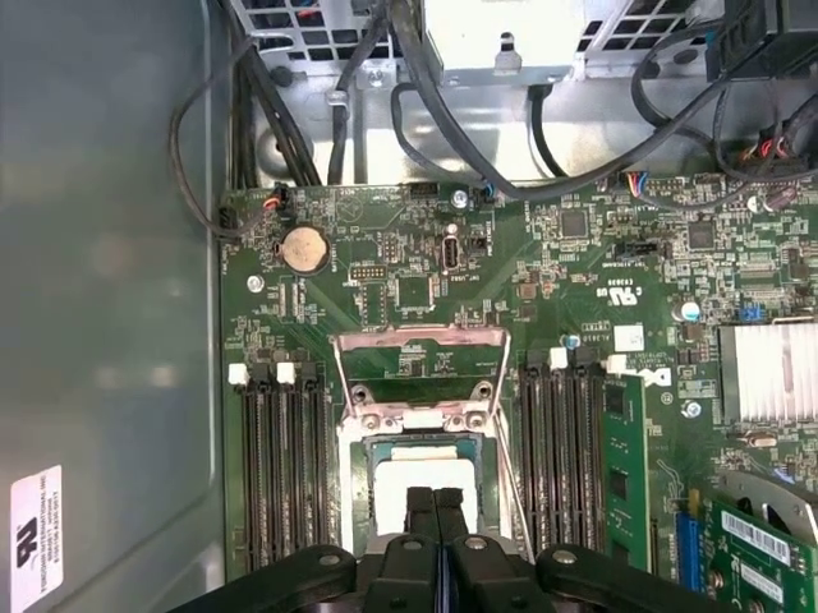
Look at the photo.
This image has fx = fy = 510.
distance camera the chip 21.8 cm
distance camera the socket 22.4 cm
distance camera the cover 21.8 cm
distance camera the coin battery 22.6 cm
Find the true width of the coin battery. 2.2 cm
